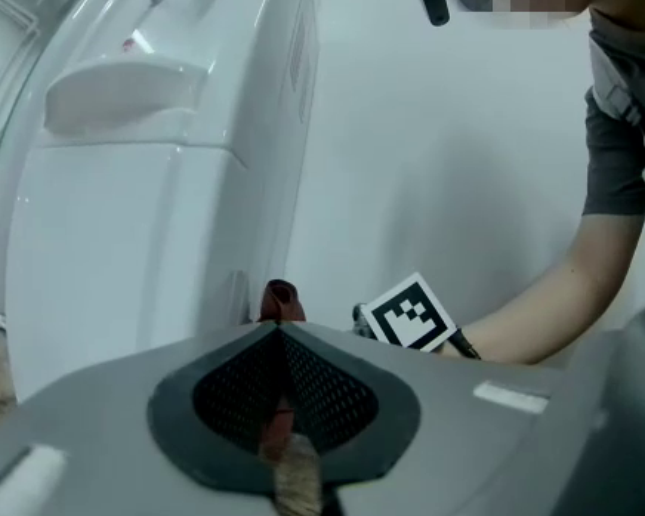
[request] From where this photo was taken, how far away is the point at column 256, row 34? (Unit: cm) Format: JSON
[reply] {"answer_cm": 10.0}
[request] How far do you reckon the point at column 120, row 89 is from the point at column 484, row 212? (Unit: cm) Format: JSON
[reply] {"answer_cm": 49.5}
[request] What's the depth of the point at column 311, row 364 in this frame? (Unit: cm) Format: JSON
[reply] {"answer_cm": 9.1}
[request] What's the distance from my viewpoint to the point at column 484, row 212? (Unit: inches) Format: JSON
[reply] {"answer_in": 14.0}
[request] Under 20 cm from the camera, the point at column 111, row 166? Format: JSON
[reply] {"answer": true}
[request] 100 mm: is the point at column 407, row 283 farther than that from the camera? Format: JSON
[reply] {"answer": true}
